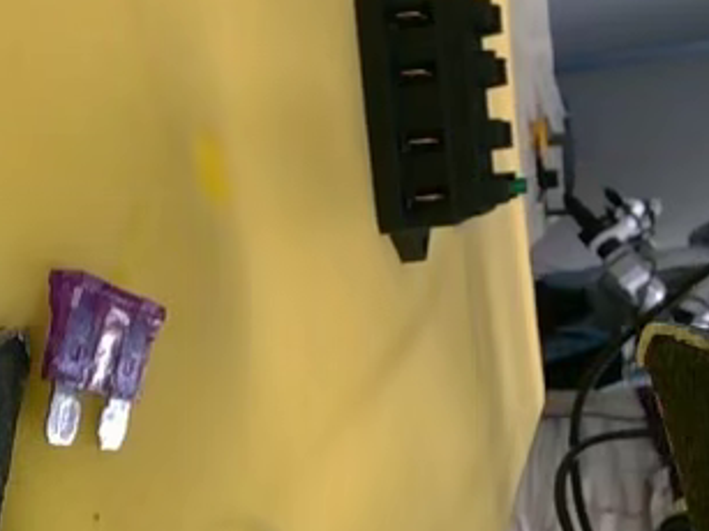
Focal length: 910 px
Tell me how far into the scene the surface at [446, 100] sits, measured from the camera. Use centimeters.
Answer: The surface at [446, 100] lies at roughly 24.5 cm from the camera.
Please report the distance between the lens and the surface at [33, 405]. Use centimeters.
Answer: Measured from the camera, the surface at [33, 405] is 9.7 cm away.
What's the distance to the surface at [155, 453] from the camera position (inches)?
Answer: The surface at [155, 453] has a depth from the camera of 4.7 in.
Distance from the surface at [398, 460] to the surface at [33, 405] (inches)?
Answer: The straight-line distance between the surface at [33, 405] and the surface at [398, 460] is 6.2 in.
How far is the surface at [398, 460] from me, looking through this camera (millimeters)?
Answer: Looking through the camera, the surface at [398, 460] is about 242 mm away.
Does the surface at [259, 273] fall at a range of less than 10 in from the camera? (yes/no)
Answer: yes
